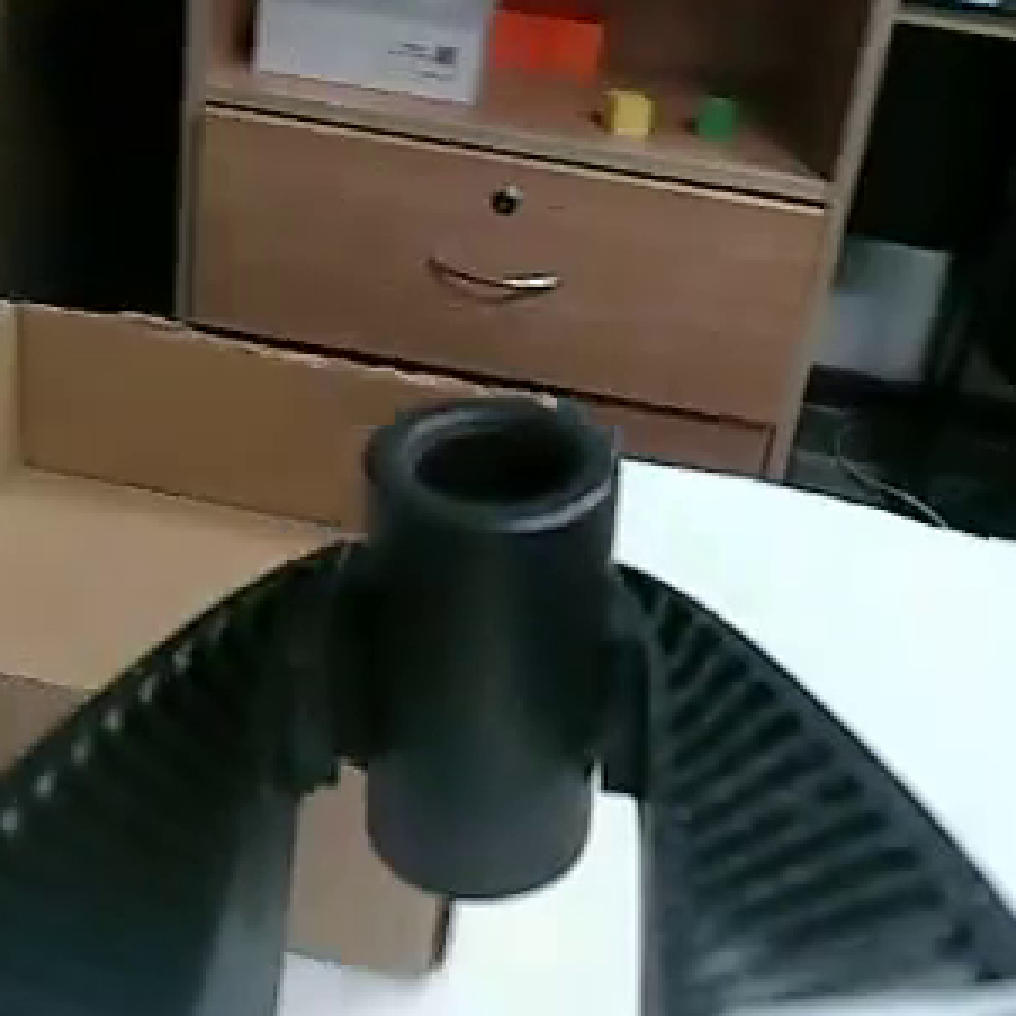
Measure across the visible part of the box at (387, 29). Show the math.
Actual span ≈ 20.7 cm
Edge pixels: (257, 11), (484, 43)
Apparent span = √((484 − 257)² + (43 − 11)²) = 229 px
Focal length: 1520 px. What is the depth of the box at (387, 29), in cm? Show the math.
Distance from the camera = focal length × actual span / apparent span = 1520 × 20.7 / 229 = 137.4 cm
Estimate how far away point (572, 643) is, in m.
0.12
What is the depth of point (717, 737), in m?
0.11
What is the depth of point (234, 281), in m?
1.33
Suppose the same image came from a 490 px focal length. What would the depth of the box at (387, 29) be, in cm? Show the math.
Distance from the camera = focal length × actual span / apparent span = 490 × 20.7 / 229 = 44.3 cm
